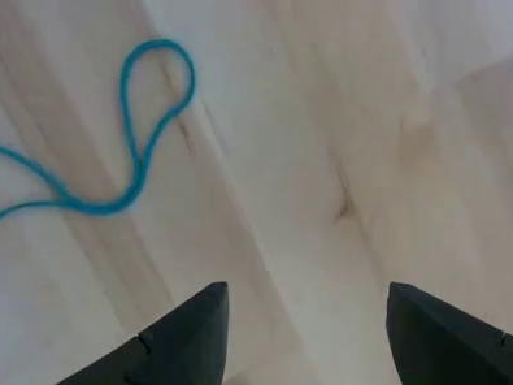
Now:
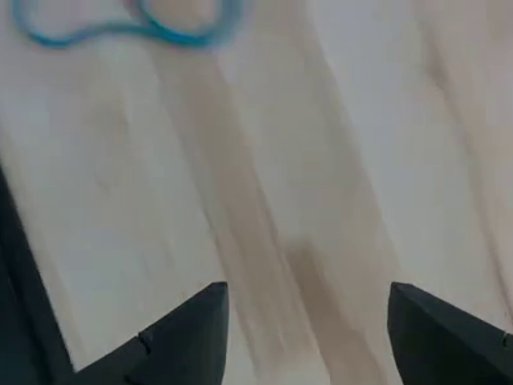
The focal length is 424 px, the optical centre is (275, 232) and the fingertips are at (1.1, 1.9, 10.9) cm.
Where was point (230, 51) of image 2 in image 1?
[145, 211]
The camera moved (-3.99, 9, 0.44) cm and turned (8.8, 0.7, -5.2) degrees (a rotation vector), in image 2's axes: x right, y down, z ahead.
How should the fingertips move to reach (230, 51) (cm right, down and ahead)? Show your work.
In image 1: (145, 211)
Lens distortion: small
With the camera's turn undone = (145, 211) rotated by (-8.8, -0.7, 5.2) degrees = (139, 264)
Disparity in y = 264 - 51 = 213 px
Pixels from centre = 264 - 232 = 32 px
Depth = (focal length × move down - pixels from centre × move ahead) / disparity = (424 × 9 - 32 × 0.44) / 213 = (3816 - 14.08) / 213 = 3801.92 / 213 = 17.8 cm
Right of the camera = (x - centre x) × depth / focal length = (230 - 275) × 17.8 / 424 = -1.9 cm
Down from the camera = (y - centre y) × depth / focal length = (51 - 232) × 17.8 / 424 = -7.6 cm
From the fingertips = (right, down, depth) - fingertips = (-1.9, -7.6, 17.8) - (1.1, 1.9, 10.9) = (-3.0, -9.5, 6.9) cm
Between the fingers? no
